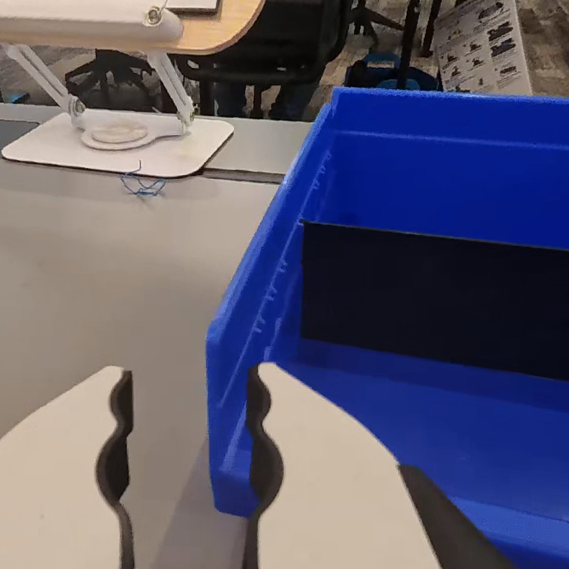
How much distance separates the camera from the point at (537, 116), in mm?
385 millimeters
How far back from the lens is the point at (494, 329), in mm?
300 millimeters
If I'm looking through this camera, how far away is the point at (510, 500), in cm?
23.8 centimeters
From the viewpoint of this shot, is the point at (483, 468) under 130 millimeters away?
No
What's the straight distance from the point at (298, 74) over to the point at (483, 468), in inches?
71.3 inches
